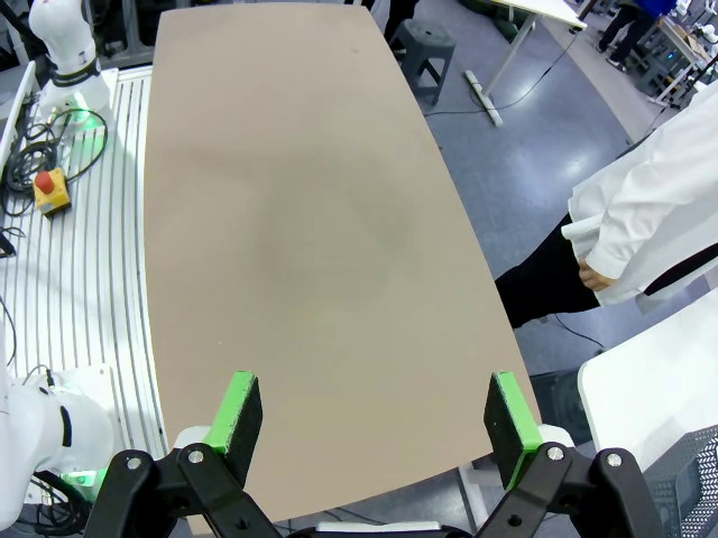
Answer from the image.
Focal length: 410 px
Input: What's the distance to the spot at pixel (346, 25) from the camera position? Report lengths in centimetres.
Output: 96.3 cm.
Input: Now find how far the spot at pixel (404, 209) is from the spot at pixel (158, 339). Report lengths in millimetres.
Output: 485 mm.
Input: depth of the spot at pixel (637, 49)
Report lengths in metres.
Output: 3.409 m.
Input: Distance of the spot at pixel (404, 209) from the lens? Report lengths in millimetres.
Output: 749 mm.
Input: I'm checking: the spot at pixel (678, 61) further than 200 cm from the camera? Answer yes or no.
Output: Yes.
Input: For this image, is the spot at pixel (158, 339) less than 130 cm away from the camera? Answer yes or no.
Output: Yes.
